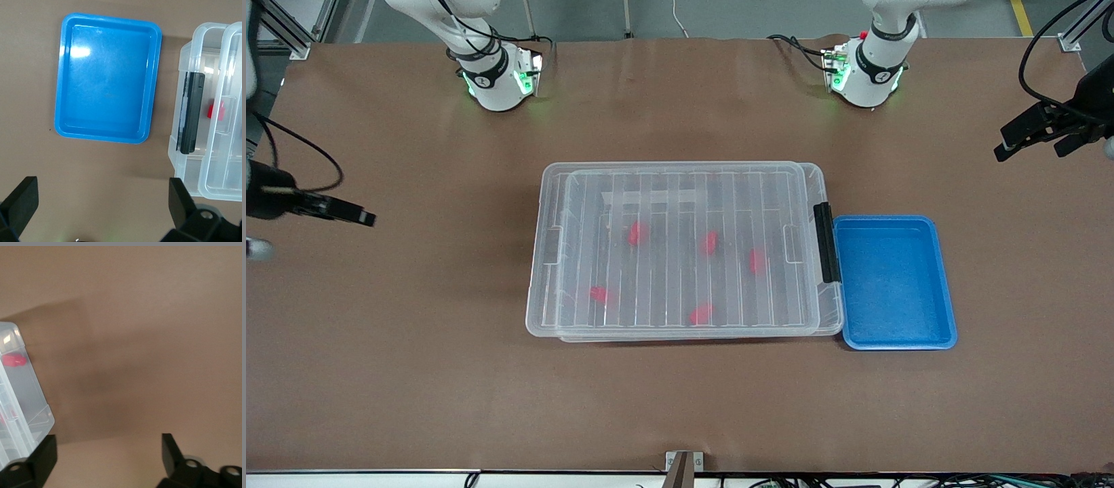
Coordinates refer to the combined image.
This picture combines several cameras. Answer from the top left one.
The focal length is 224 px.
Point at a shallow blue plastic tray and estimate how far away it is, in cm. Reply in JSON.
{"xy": [107, 77], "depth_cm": 62.3}
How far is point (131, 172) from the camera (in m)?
0.672
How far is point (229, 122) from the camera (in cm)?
48.8
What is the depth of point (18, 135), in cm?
63.9
